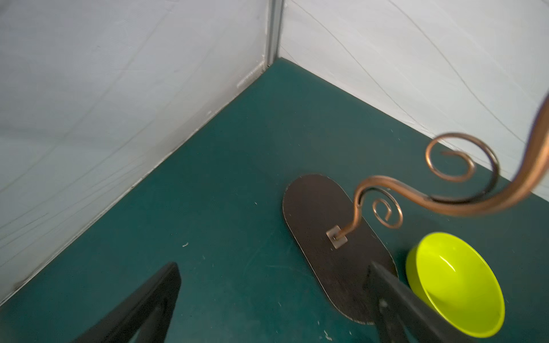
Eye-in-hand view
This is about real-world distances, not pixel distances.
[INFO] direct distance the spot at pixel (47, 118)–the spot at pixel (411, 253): 0.496 m.
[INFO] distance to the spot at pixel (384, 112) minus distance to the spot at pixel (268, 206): 0.136 m.
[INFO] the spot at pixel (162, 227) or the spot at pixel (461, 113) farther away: The spot at pixel (461, 113).
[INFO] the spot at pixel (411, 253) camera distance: 0.284 m.
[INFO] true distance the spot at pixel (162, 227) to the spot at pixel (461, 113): 0.586 m.
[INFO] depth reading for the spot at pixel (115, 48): 0.237 m.
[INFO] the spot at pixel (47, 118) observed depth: 0.217 m.
